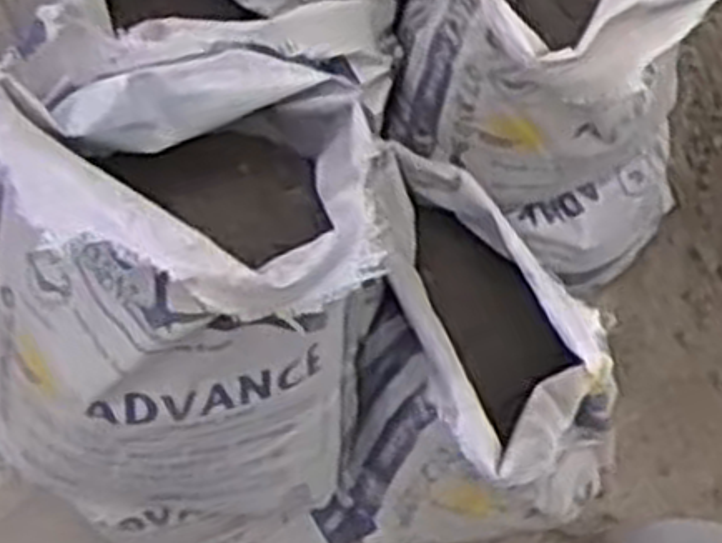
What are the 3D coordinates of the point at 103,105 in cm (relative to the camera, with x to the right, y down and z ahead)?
(-20.8, -13.4, 106.3)

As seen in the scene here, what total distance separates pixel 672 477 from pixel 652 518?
0.223 ft

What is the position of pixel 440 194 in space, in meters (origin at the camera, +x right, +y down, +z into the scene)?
(0.081, -0.079, 1.320)

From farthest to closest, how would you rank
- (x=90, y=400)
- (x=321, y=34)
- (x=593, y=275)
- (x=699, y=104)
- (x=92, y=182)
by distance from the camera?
(x=699, y=104) → (x=593, y=275) → (x=321, y=34) → (x=90, y=400) → (x=92, y=182)

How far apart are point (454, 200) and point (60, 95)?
412 millimetres

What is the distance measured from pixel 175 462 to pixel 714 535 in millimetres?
635

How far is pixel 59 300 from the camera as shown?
103.1 centimetres

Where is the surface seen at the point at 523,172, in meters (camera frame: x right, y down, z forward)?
(0.168, -0.102, 1.335)

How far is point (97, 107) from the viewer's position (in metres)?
1.065

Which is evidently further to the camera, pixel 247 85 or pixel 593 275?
pixel 593 275

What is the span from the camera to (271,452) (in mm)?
1205

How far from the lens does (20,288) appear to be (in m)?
1.061

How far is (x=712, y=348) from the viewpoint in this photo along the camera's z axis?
163.9 centimetres

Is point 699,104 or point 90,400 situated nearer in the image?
point 90,400

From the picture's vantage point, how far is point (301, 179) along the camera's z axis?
1213mm

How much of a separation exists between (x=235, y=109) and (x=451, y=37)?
0.740ft

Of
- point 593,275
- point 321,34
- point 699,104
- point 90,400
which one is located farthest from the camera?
point 699,104

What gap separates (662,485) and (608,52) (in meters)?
0.668

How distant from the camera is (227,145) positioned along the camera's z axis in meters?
1.232

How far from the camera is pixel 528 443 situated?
1204mm

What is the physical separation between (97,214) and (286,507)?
1.719ft

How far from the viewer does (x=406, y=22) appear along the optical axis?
4.288 ft

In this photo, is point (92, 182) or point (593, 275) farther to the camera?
point (593, 275)
